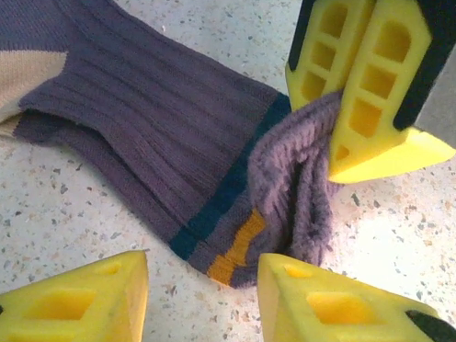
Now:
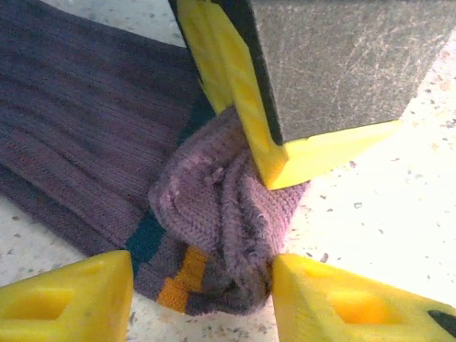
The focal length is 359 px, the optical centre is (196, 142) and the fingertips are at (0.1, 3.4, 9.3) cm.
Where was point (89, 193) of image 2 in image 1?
[166, 176]
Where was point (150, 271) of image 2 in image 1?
[204, 247]
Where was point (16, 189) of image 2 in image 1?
[103, 162]
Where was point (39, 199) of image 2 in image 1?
[122, 173]
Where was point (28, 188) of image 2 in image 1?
[115, 163]
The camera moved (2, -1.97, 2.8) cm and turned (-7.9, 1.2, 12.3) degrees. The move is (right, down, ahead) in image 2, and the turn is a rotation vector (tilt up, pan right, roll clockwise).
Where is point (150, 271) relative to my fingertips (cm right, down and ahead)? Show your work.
Match in image 1: (204, 247)
Lens distortion: small
Without the rotation = (204, 247) rotated by (7.9, -1.2, -12.3) degrees = (213, 192)
Parallax in y = 192 - 271 = -79 px
Pixels from centre = 192 - 142 = 50 px
Depth = (focal length · move down - pixels from centre · move ahead) / parallax = (359 · (-1.97) - 50 · 2.8) / (-79) = (-707.23 - 140) / (-79) = -847.23 / (-79) = 10.7 cm
Right of the camera = (x - centre x) · depth / focal length = (150 - 196) · 10.7 / 359 = -1.4 cm
Down from the camera = (y - centre y) · depth / focal length = (271 - 142) · 10.7 / 359 = 3.8 cm
Offset = (right, down, depth) - fingertips = (-1.4, 3.8, 10.7) - (0.1, 3.4, 9.3) = (-1.5, 0.4, 1.4) cm
Is that point where the fingertips would close? maybe
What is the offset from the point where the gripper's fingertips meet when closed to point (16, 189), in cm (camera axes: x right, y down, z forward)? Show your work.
Match in image 1: (103, 162)
Lens distortion: small
Without the rotation = (103, 162) rotated by (7.9, -1.2, -12.3) degrees = (96, 133)
Parallax in x = 96 - 16 = 80 px
Pixels from centre = 96 - 196 = -100 px
Depth = (focal length · move right - pixels from centre · move ahead) / parallax = (359 · 2 - (-100) · 2.8) / 80 = (718 - (-280)) / 80 = 998 / 80 = 12.5 cm
Right of the camera = (x - centre x) · depth / focal length = (16 - 196) · 12.5 / 359 = -6.3 cm
Down from the camera = (y - centre y) · depth / focal length = (189 - 142) · 12.5 / 359 = 1.6 cm
Offset = (right, down, depth) - fingertips = (-6.3, 1.6, 12.5) - (0.1, 3.4, 9.3) = (-6.4, -1.8, 3.2) cm
Is that point where the fingertips would close? no
